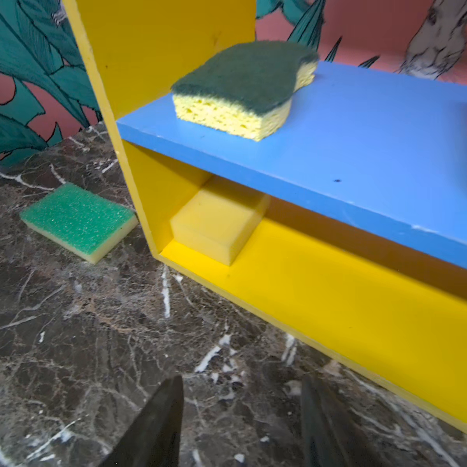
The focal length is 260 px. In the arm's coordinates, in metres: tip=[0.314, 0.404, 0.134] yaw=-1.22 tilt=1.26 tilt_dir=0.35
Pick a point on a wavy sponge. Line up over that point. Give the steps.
Wavy sponge: pixel (233, 96)
Going straight down, the gripper lands at: (240, 453)
Offset right in the image: about 0.000 m
Offset up in the image: about 0.127 m
Image right, in the arm's axes = (cos(yaw), sin(yaw)) = (cos(-1.22), sin(-1.22)) = (0.344, -0.939)
Image up, in the arm's axes = (-sin(yaw), cos(yaw)) = (0.939, 0.344)
Move = offset right * image right + offset up * image up = 0.000 * (0.344, -0.939) + 0.127 * (0.939, 0.344) = (0.119, 0.044) m
New position = tip + move = (0.314, 0.404) + (0.119, 0.044) = (0.433, 0.448) m
Distance to move = sqrt(0.119^2 + 0.044^2) = 0.127 m
Lined up to begin with (within 0.02 m)? 0.127 >= 0.02, so no
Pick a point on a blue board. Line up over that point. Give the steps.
Blue board: pixel (373, 130)
Going straight down, the gripper lands at: (240, 453)
Offset right in the image: about 0.090 m
Offset up in the image: about 0.134 m
Image right, in the arm's axes = (cos(yaw), sin(yaw)) = (cos(-1.22), sin(-1.22)) = (0.344, -0.939)
Image up, in the arm's axes = (-sin(yaw), cos(yaw)) = (0.939, 0.344)
Move = offset right * image right + offset up * image up = 0.090 * (0.344, -0.939) + 0.134 * (0.939, 0.344) = (0.157, -0.038) m
New position = tip + move = (0.314, 0.404) + (0.157, -0.038) = (0.471, 0.366) m
Distance to move = sqrt(0.157^2 + (-0.038)^2) = 0.162 m
Lined up to begin with (within 0.02 m)? 0.162 >= 0.02, so no
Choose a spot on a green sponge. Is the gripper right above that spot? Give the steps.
Green sponge: pixel (75, 218)
Going straight down, the gripper lands at: (240, 453)
Offset right in the image: about -0.186 m
Offset up in the image: about 0.200 m
Image right, in the arm's axes = (cos(yaw), sin(yaw)) = (cos(-1.22), sin(-1.22)) = (0.344, -0.939)
Image up, in the arm's axes = (-sin(yaw), cos(yaw)) = (0.939, 0.344)
Move = offset right * image right + offset up * image up = -0.186 * (0.344, -0.939) + 0.200 * (0.939, 0.344) = (0.124, 0.243) m
New position = tip + move = (0.314, 0.404) + (0.124, 0.243) = (0.438, 0.647) m
Distance to move = sqrt(0.124^2 + 0.243^2) = 0.273 m
Lined up (within 0.02 m)? 0.273 >= 0.02, so no
